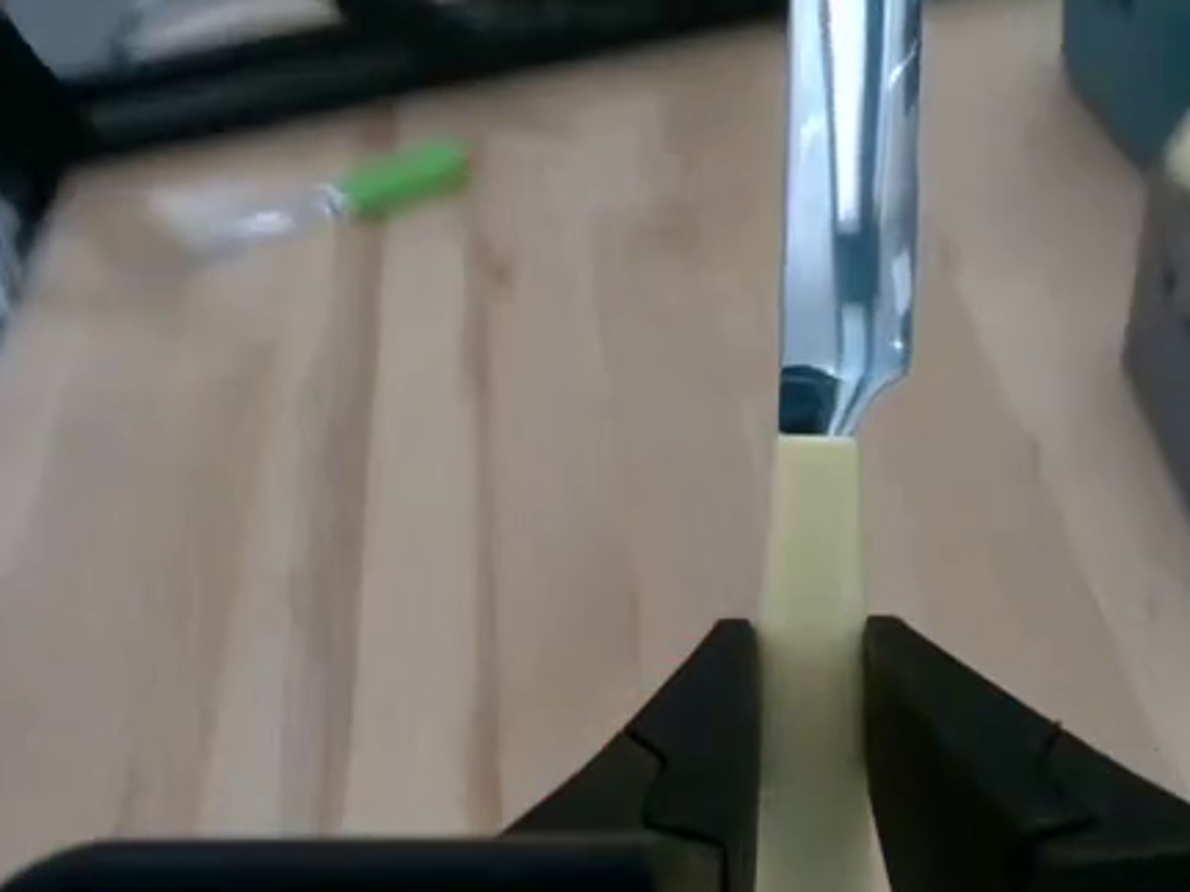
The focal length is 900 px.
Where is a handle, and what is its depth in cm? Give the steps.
Pixel: (410, 178)
Opposite edges: (346, 201), (464, 155)
Span in the image = √((464 − 346)² + (201 − 155)²) = 127 px
True span ≈ 6.0 cm
Depth = focal length × true span ÷ span in the image = 900 × 6.0 ÷ 127 = 42.5 cm
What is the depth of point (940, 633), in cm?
27.2
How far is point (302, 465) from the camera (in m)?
0.341
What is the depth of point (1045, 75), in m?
0.422
